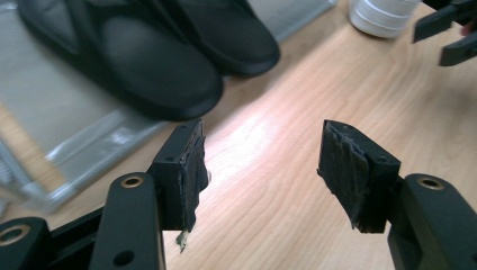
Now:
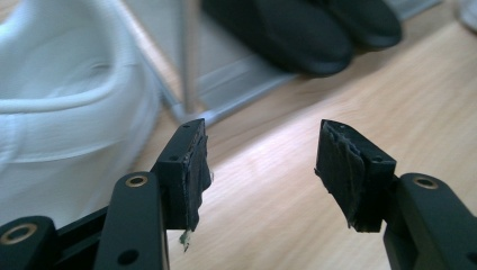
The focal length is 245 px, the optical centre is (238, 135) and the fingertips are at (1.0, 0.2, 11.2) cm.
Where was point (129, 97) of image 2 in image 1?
out of view
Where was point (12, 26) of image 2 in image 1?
out of view
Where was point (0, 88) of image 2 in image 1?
out of view
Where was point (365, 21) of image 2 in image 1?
[238, 50]
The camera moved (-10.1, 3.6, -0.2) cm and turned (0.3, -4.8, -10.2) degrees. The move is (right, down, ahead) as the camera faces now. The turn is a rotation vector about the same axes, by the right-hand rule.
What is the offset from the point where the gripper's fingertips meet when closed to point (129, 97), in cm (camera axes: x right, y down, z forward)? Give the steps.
Same point in image 1: out of view, so can't triangulate
Depth by eye ≈ 14.4 cm
Right of the camera = (x − centre x) × depth / focal length = (129 − 238) × 14.4 / 245 = -6.4 cm
Down from the camera = (y − centre y) × depth / focal length = (97 − 135) × 14.4 / 245 = -2.2 cm
Offset = (right, down, depth) − fingertips = (-6.4, -2.2, 14.4) − (1.0, 0.2, 11.2) = (-7.4, -2.4, 3.2) cm
Is that point where the fingertips would close? no
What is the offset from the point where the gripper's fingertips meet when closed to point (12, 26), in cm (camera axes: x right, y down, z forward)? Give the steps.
Same point in image 1: out of view, so can't triangulate
Depth by eye ≈ 13.7 cm
Right of the camera = (x − centre x) × depth / focal length = (12 − 238) × 13.7 / 245 = -12.6 cm
Down from the camera = (y − centre y) × depth / focal length = (26 − 135) × 13.7 / 245 = -6.1 cm
Offset = (right, down, depth) − fingertips = (-12.6, -6.1, 13.7) − (1.0, 0.2, 11.2) = (-13.6, -6.3, 2.5) cm
Is that point where the fingertips would close? no
